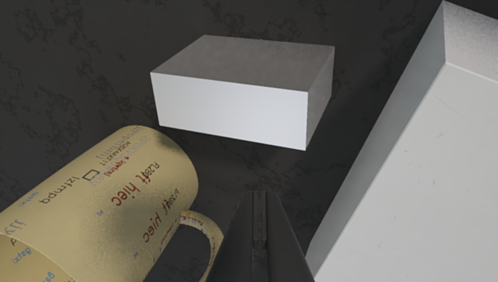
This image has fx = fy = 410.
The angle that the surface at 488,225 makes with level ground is 0°.
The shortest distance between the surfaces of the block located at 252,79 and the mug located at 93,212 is 5.6 cm.
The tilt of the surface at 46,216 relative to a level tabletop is 89°.
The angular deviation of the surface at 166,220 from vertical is 3°.
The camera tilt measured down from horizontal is 51°.
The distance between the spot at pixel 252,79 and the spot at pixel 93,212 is 11.5 cm.
